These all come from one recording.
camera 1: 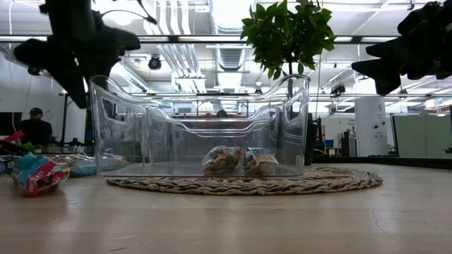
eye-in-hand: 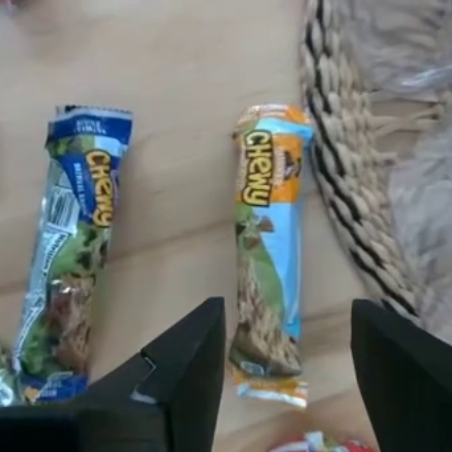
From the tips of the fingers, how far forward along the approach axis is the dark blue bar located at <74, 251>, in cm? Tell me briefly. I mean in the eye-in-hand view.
I'd say 7.6 centimeters.
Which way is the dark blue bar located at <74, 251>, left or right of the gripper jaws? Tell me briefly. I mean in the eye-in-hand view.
The answer is left.
